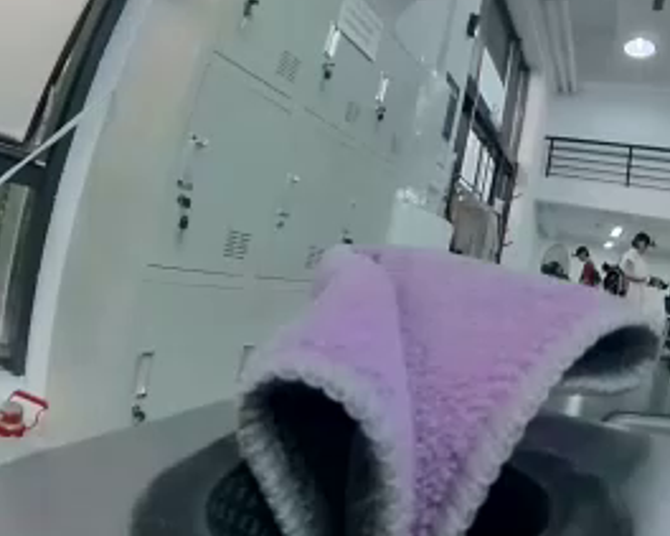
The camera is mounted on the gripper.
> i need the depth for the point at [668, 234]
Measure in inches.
203.5 in.
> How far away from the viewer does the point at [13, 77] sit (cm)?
90.9 cm.
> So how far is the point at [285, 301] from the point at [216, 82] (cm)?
60.1 cm.
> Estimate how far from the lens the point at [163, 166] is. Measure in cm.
68.9 cm.
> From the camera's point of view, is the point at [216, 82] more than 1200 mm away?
No.
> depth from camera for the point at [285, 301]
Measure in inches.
42.3 in.
